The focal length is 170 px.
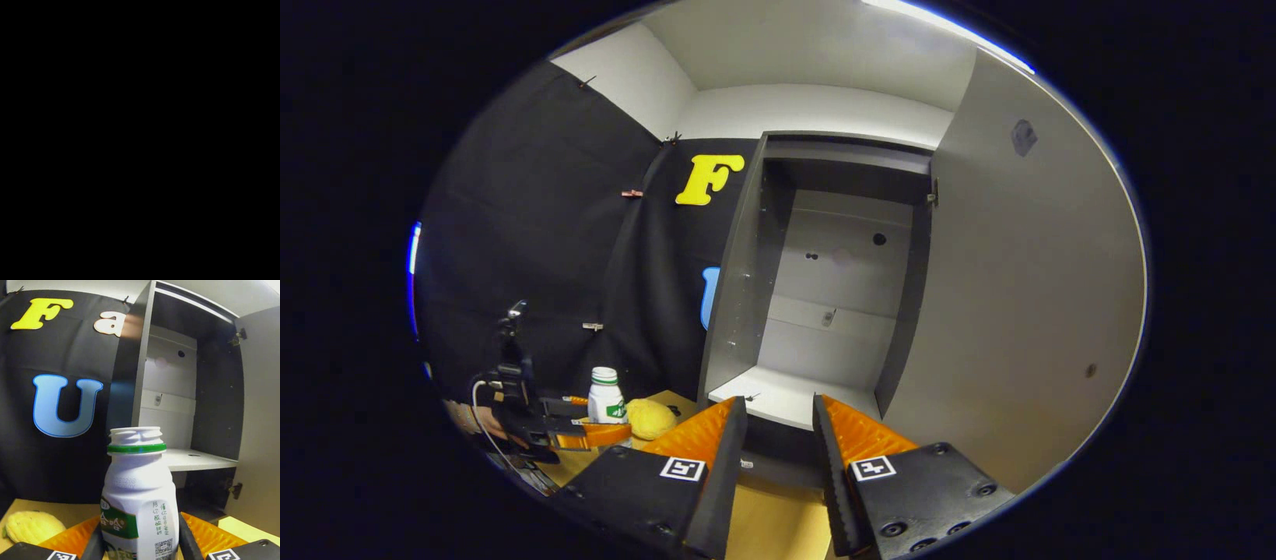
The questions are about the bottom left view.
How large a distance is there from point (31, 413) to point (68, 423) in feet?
0.580

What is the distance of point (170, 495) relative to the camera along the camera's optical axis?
0.096 metres

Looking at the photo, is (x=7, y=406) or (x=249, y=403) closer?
(x=249, y=403)

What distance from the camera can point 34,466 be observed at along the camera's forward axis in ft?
1.947

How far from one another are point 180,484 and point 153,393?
453mm

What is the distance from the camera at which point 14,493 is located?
1.788 feet

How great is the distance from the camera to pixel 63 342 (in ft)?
2.244

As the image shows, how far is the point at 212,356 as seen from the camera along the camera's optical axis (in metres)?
0.624

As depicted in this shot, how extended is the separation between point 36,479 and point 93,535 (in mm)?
684

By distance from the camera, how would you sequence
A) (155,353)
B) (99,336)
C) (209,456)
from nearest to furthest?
(209,456)
(155,353)
(99,336)

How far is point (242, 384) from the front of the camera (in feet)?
1.545

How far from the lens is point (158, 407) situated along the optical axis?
626 millimetres

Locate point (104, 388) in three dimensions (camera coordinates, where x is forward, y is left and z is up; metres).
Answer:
(0.749, 0.159, 0.168)

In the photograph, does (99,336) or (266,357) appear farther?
(99,336)

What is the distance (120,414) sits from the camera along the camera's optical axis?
0.390 meters

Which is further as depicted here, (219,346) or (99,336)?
(99,336)

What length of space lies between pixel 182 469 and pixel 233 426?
270mm

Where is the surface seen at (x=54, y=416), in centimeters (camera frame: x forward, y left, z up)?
(64.6, 35.7, 2.4)

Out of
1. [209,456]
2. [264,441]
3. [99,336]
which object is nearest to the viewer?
[264,441]

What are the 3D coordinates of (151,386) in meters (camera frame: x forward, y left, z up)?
(0.617, -0.044, 0.145)

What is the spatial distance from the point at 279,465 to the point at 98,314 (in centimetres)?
114.0

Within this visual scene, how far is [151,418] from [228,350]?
0.430m

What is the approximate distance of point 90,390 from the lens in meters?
0.723
